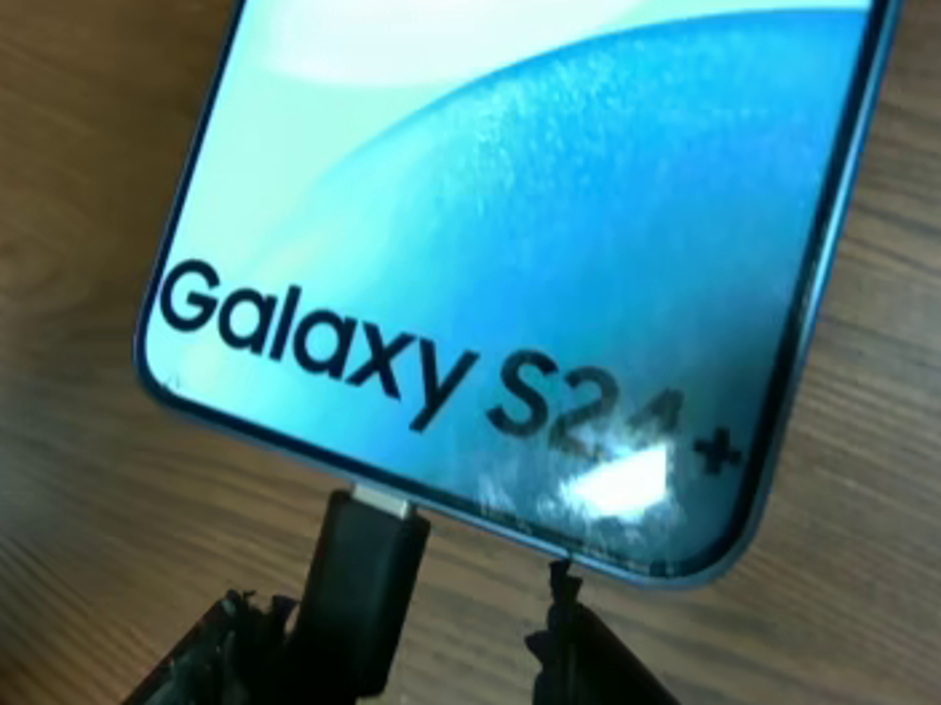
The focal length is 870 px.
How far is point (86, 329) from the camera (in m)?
0.384
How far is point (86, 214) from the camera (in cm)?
39.3
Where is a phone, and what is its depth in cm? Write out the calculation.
Location: (511, 204)
Opposite edges: (223, 61), (836, 232)
Span in the image = √((836 − 223)² + (232 − 61)²) = 636 px
Real span ≈ 7.2 cm
Depth = focal length × real span / span in the image = 870 × 7.2 / 636 = 9.8 cm
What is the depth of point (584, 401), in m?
0.086
